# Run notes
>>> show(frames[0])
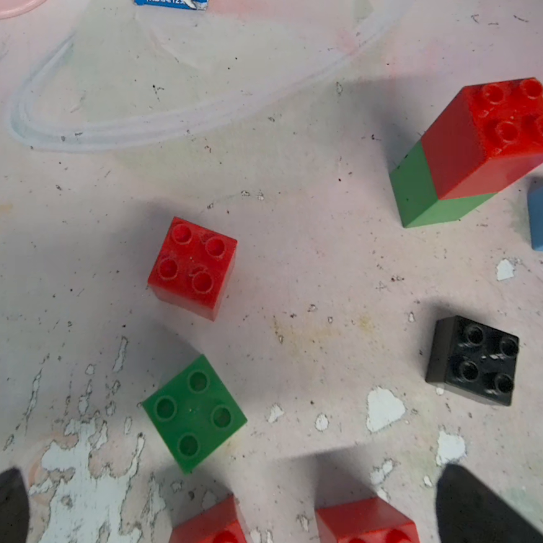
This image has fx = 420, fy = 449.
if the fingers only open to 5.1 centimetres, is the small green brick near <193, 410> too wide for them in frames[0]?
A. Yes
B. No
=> B
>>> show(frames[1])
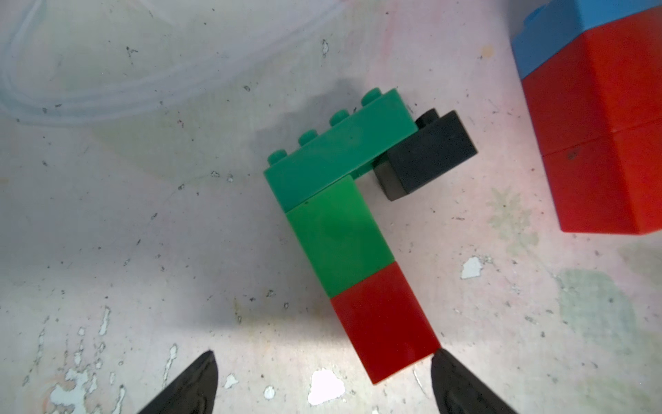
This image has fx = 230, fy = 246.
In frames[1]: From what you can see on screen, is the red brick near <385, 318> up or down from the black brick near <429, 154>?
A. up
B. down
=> B
